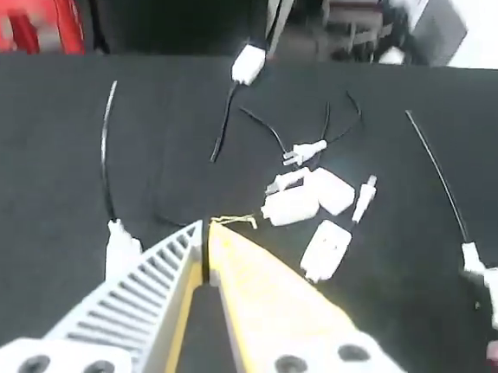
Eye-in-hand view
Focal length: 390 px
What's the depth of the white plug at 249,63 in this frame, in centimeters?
Around 52.9 cm.

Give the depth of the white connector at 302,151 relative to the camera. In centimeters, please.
Around 45.6 cm.

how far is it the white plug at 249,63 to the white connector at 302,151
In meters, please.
Around 0.152 m.

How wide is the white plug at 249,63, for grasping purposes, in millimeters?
Around 37 mm.

